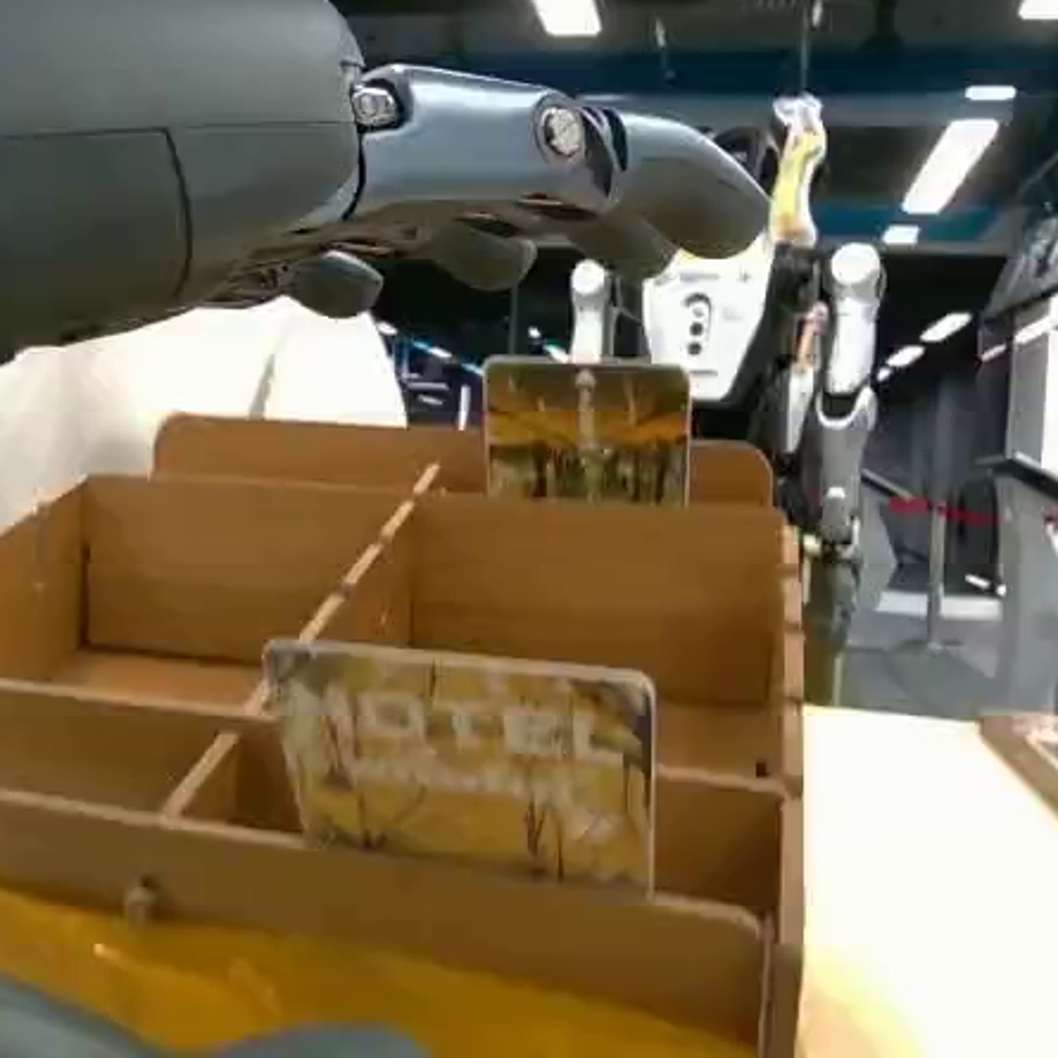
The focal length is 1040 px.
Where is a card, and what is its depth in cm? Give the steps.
Pixel: (464, 759)
Edge pixels: (284, 745), (653, 782)
Apparent size = sqrt((653 - 284)^2 + (782 - 745)^2) = 371 px
Real size ≈ 5.3 cm
Depth = focal length * real size / apparent size = 1040 * 5.3 / 371 = 14.9 cm
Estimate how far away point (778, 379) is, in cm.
245.1
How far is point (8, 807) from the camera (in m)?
0.165
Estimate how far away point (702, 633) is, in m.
0.264
